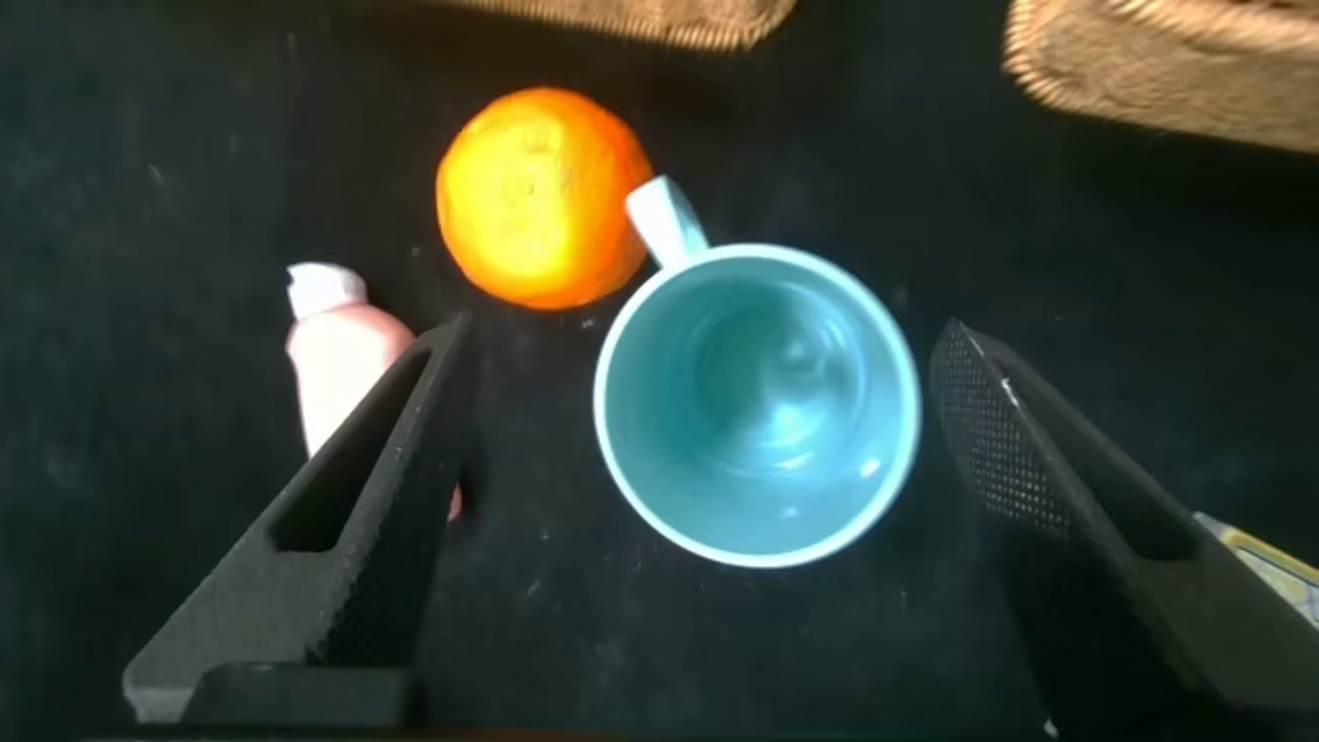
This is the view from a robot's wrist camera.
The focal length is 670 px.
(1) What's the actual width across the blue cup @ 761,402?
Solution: Approximately 3.1 inches.
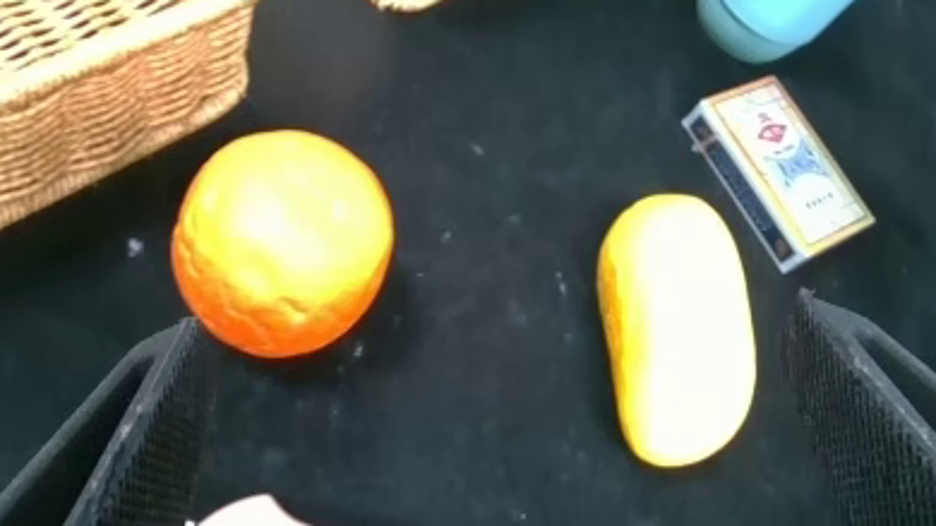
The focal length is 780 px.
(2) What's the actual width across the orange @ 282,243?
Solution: Approximately 2.6 inches.
